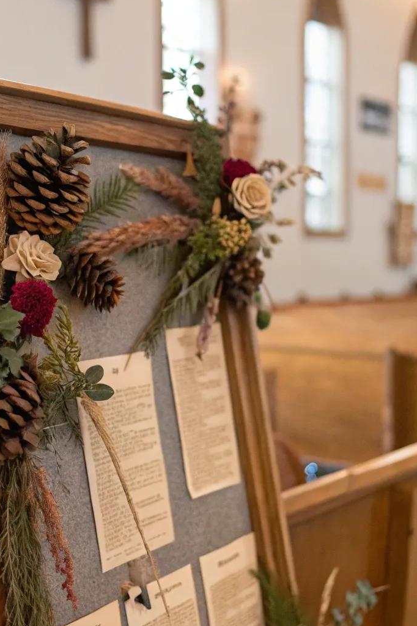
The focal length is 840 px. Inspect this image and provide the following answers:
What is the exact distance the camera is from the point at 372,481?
1.79 m

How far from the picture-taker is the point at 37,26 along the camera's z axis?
18.2 ft

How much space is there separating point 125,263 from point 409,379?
2.99 meters

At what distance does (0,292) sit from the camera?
943 mm

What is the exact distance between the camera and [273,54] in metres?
7.57

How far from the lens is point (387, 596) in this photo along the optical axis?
1.90 m

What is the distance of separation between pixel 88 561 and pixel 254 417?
437 mm

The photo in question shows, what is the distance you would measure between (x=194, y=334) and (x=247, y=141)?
20.0 feet

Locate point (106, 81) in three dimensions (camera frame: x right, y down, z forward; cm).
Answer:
(-72, -162, 602)

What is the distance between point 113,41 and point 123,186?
5.23 meters

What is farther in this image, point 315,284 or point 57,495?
point 315,284

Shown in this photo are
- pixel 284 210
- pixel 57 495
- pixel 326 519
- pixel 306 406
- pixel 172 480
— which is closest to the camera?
pixel 57 495

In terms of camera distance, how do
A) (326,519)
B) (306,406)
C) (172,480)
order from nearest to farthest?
(172,480) → (326,519) → (306,406)

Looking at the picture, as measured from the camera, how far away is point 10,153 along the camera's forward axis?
39.2 inches

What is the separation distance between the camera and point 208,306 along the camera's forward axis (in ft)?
4.25

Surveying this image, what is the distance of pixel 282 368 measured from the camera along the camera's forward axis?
4.48 metres

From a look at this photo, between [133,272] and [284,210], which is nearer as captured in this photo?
[133,272]

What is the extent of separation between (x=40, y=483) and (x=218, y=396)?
18.7 inches

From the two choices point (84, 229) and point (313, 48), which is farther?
point (313, 48)

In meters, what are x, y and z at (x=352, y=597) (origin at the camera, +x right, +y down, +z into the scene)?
(0.27, 0.54, 1.57)

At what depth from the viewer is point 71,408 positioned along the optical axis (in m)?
1.04

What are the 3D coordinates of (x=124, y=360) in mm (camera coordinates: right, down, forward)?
(-117, 67, 1168)

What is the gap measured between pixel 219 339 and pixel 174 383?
5.4 inches
